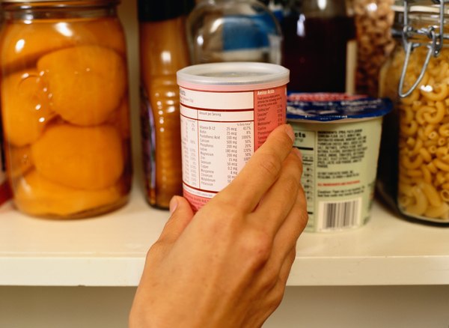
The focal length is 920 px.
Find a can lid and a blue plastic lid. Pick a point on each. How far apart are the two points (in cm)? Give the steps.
Can lid: pixel (233, 76), depth ≈ 65.9 cm
Blue plastic lid: pixel (334, 106), depth ≈ 75.2 cm
Difference in the image plane ≈ 8.5 cm
Depth difference = 75.2 - 65.9 = 9.3 cm
Distance = sqrt(difference in the image plane^2 + depth difference^2) = sqrt(8.5^2 + 9.3^2) = 12.6 cm
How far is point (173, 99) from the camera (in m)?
0.765
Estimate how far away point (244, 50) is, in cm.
78.6
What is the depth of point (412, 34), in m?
0.733
